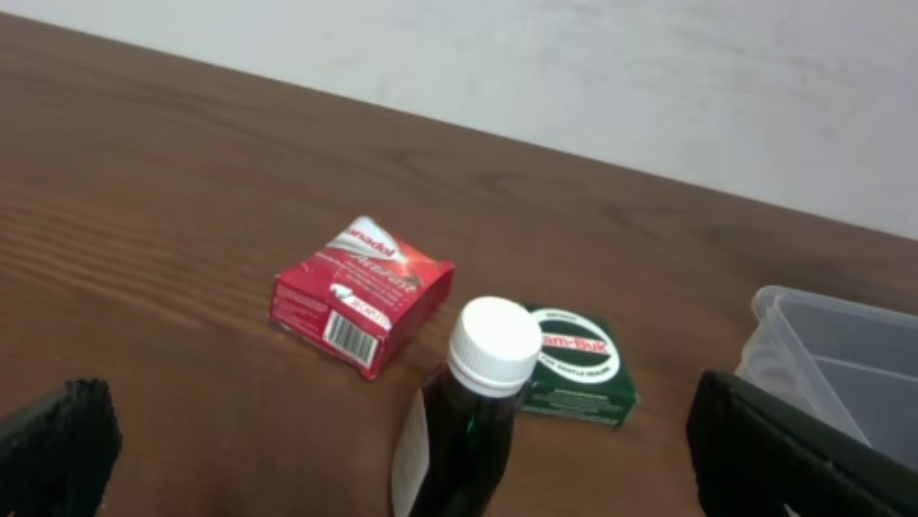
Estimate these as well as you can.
### On screen, must the white cap at (x=499, y=333) move down or up to reach the bottle?
[1] up [2] down
2

### Moving the red box at (x=357, y=295) horizontally to reach the white cap at (x=499, y=333): right or left?
[1] left [2] right
2

### Which side of the image would the green packet move toward on its way to the red box at (x=357, y=295), the left or the right?
[1] right [2] left
2

### Which way does the red box at (x=357, y=295) need to move relative to the camera to reach the white cap at (x=499, y=333), farther or closer?
[1] closer [2] farther
1

### moving the bottle right: does that increase its distance from the gripper?
[1] No [2] Yes
2

